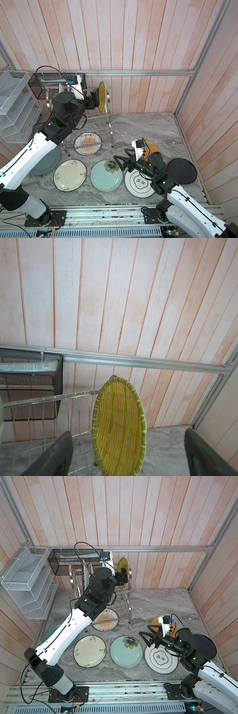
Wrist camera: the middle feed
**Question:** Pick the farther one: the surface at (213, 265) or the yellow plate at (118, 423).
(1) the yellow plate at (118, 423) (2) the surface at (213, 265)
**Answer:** 2

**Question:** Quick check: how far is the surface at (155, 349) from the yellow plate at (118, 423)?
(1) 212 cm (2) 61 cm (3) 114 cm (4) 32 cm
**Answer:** 4

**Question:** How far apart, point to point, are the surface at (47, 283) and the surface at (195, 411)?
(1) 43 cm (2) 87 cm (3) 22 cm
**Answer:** 2

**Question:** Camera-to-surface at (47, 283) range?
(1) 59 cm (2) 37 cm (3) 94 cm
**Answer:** 2

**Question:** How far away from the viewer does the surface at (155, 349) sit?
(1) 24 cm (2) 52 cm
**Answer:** 2

